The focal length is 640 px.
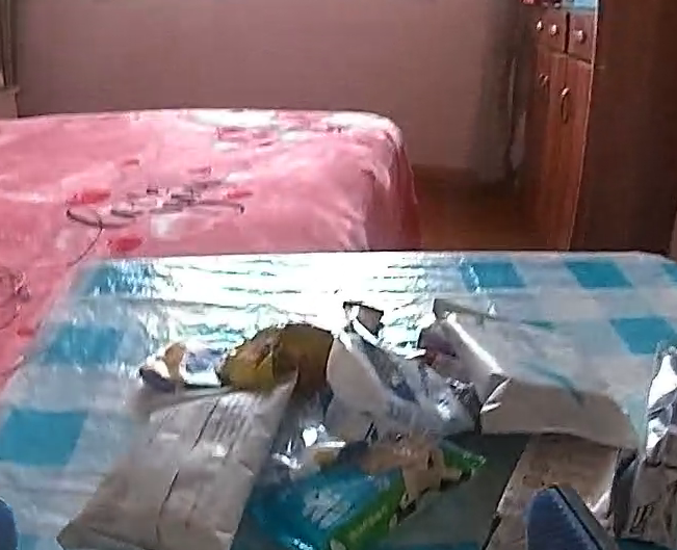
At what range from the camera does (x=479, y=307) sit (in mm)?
531

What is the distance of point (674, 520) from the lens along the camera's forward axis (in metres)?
0.276

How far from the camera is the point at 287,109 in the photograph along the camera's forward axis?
2.741 m

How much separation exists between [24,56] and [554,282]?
2.976 m

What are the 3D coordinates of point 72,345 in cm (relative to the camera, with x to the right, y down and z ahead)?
(-20.7, 5.4, 46.5)

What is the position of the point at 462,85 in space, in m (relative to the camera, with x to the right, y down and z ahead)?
(0.537, -0.808, 2.618)

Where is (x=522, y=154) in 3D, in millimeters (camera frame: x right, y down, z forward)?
(748, -490, 2481)

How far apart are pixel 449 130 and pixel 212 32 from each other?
1121 mm

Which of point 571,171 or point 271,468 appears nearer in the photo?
point 271,468

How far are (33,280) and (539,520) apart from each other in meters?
0.810

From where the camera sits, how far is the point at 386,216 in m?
1.324

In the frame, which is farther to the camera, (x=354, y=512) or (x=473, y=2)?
(x=473, y=2)

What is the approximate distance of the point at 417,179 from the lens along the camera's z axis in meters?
2.772

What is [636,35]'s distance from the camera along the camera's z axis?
1.434 meters

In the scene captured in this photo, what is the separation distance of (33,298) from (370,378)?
593 millimetres

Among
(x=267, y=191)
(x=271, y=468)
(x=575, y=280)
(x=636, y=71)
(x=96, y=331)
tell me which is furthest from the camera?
(x=636, y=71)

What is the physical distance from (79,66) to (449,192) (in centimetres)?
180.5

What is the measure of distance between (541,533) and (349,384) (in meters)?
0.199

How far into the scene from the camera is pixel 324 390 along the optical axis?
0.371m

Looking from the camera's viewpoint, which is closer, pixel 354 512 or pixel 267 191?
pixel 354 512

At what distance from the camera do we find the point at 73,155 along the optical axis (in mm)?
1385

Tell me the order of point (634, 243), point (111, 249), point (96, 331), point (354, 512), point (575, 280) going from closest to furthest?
point (354, 512), point (96, 331), point (575, 280), point (111, 249), point (634, 243)

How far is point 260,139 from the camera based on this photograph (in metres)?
1.459
